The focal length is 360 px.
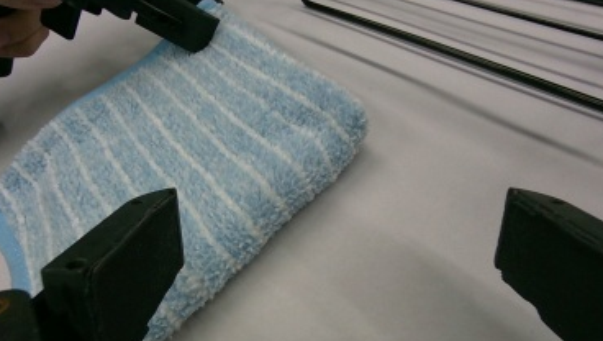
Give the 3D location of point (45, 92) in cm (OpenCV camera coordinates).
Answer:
(-18.9, -5.7, 26.5)

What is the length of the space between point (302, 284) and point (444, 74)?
0.13 m

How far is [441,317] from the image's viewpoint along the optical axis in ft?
0.39

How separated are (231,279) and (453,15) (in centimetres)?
18.9

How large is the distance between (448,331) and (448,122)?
0.09m

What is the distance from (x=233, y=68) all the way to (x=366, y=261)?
123 millimetres

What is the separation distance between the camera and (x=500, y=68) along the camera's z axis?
17.3 cm

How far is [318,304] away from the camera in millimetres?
132

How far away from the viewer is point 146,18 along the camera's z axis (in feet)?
0.65

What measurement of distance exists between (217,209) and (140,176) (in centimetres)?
5.3

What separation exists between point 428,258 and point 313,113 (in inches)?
3.04

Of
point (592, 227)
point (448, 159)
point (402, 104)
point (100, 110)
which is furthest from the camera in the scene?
point (100, 110)

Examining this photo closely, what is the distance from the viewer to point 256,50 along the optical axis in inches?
7.53

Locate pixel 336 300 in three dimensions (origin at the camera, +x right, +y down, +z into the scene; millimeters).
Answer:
(13, 49, 132)

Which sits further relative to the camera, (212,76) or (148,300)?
(212,76)

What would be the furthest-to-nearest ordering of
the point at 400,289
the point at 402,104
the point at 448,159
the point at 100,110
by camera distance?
the point at 100,110 > the point at 402,104 > the point at 448,159 > the point at 400,289

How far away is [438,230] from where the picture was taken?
13.8 cm

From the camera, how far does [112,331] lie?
2.51 inches

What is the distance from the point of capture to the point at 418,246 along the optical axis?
0.445 feet

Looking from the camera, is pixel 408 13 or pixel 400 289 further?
pixel 408 13

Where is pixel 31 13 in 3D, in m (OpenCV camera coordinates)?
(-0.162, -0.094, 0.217)

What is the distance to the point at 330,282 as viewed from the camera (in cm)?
13.6
